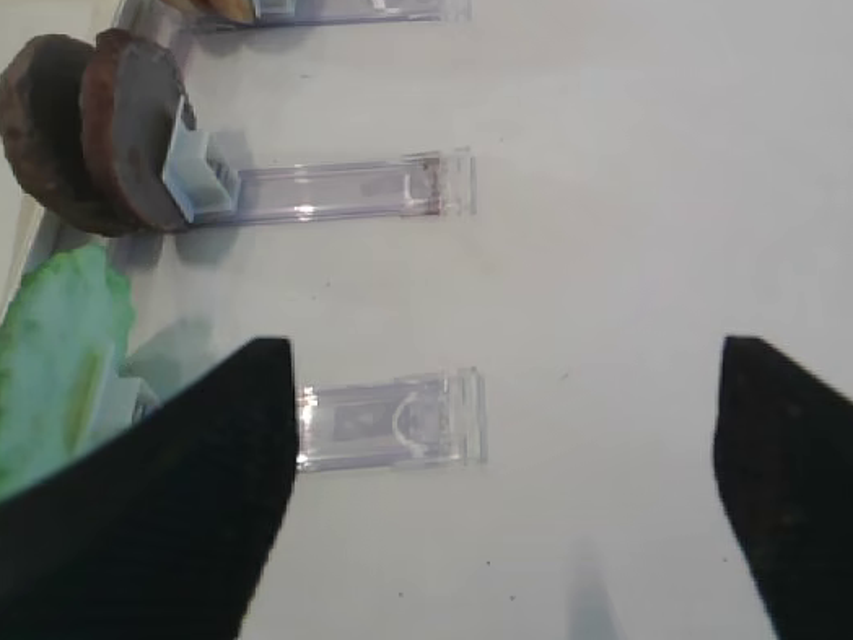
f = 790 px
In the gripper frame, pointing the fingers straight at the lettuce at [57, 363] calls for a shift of 0.140 metres to the left and 0.065 metres down.
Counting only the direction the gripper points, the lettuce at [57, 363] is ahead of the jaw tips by 0.114 metres.
